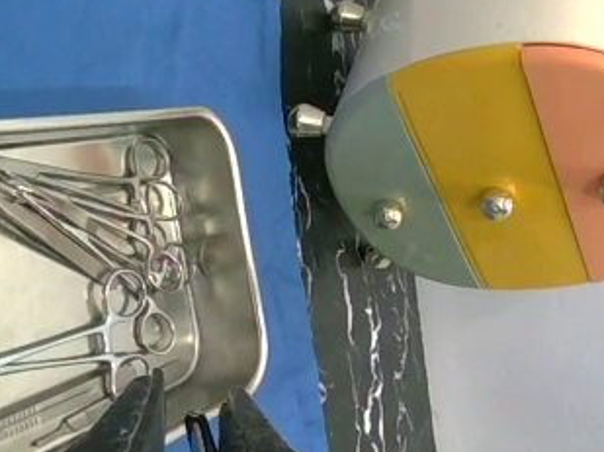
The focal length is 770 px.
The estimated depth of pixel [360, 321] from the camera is 65.7 cm.
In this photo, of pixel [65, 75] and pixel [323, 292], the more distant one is pixel [323, 292].
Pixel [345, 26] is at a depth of 64.6 cm.
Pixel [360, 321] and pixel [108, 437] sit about 56.2 cm from each other.
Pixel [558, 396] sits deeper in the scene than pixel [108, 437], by 68.1 cm.
